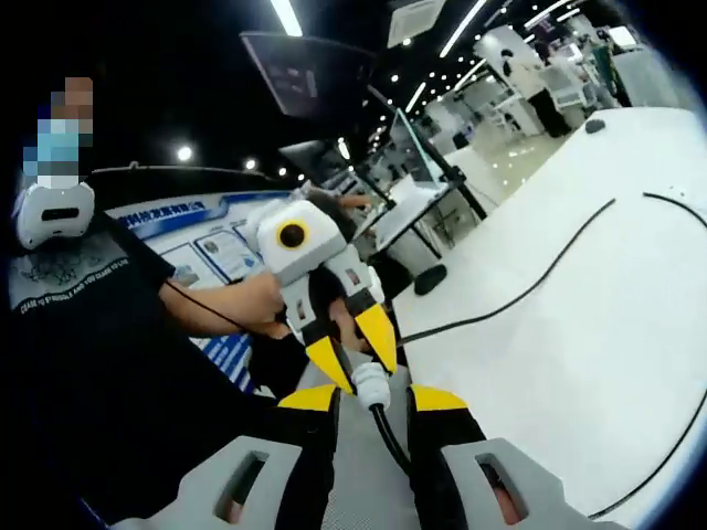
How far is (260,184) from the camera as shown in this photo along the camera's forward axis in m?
3.213

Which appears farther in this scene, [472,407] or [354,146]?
[354,146]

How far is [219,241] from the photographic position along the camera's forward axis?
189.1 cm

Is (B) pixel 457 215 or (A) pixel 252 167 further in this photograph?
(A) pixel 252 167

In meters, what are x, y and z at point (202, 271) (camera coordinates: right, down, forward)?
(-1.281, -0.031, 1.536)

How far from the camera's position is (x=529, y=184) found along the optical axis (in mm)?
517

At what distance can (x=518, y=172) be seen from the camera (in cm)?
231.8

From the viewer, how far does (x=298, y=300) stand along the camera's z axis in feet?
0.649

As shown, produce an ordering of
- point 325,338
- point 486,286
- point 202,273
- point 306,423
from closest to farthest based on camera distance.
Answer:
point 306,423 → point 325,338 → point 486,286 → point 202,273

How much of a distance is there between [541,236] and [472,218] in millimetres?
2031

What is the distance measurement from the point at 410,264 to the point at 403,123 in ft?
4.689

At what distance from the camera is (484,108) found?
12.288ft

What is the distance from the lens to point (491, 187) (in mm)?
1761

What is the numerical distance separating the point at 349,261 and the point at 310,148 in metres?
1.321

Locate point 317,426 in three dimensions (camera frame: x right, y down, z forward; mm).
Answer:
(-16, 52, 67)

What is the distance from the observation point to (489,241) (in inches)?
19.67

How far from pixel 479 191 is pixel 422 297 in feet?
5.390
